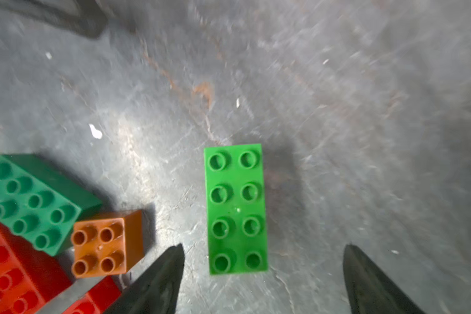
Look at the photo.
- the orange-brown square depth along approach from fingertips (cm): 3
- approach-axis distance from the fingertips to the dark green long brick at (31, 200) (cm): 4
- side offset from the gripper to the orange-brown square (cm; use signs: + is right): -10
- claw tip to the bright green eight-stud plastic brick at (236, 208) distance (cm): 3
